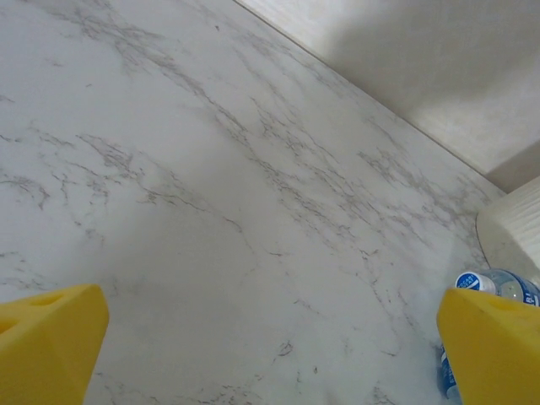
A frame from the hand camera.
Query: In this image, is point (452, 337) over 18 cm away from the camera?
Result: Nope.
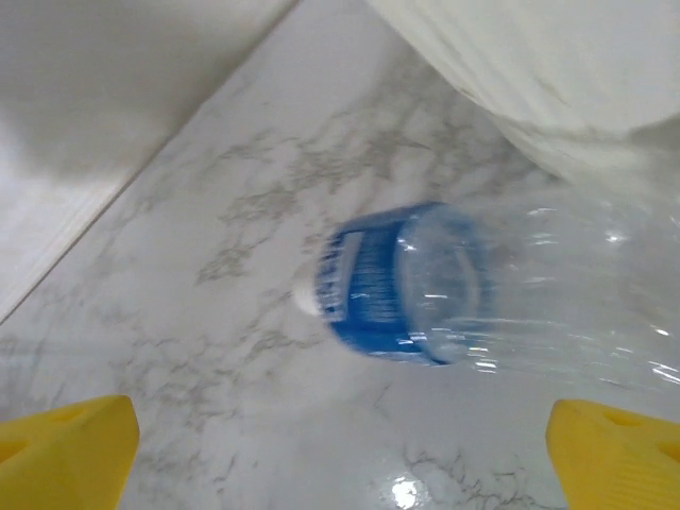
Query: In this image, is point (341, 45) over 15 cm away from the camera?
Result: Yep.
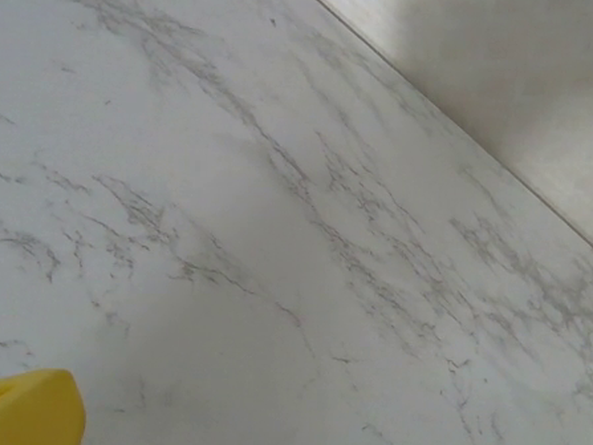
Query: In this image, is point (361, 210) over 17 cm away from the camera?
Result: Yep.
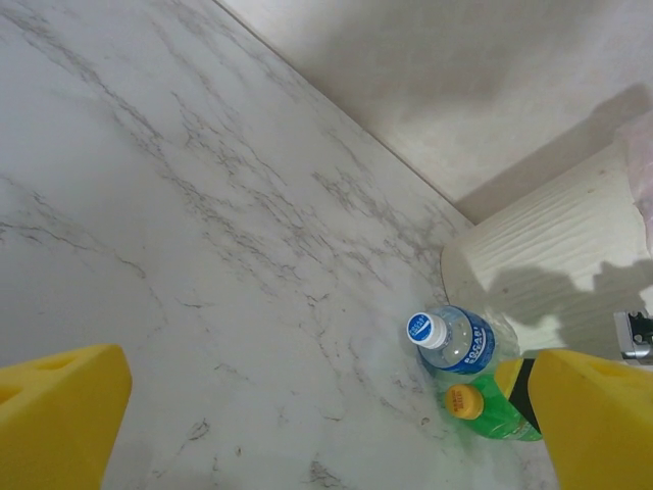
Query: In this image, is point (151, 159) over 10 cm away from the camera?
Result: Yep.
